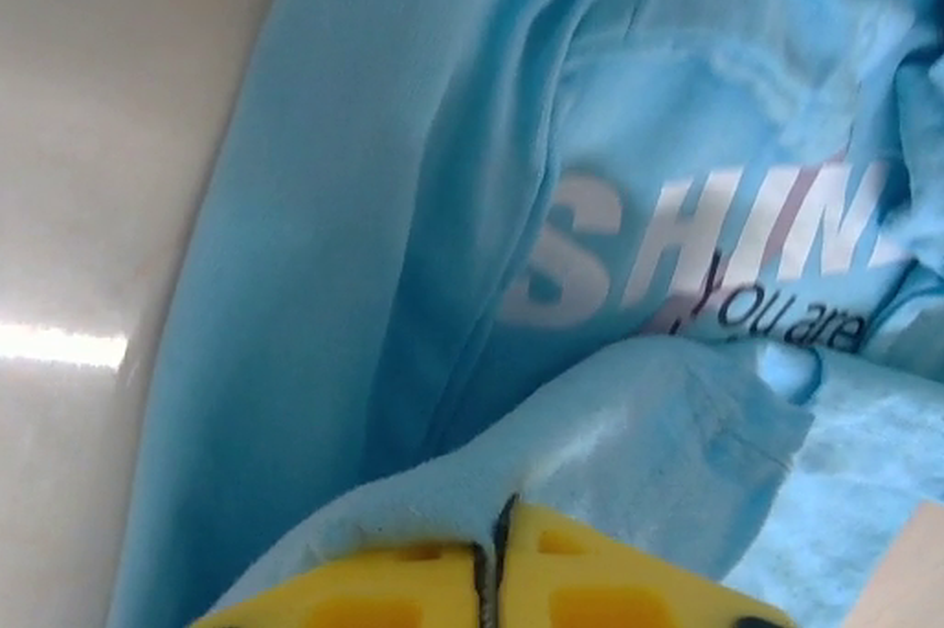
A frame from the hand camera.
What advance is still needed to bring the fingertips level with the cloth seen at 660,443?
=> 6.0 cm
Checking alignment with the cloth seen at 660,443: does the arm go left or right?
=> Right
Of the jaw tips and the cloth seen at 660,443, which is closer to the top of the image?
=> The cloth seen at 660,443
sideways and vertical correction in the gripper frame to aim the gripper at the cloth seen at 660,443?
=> Right by 3.8 cm, down by 3.1 cm
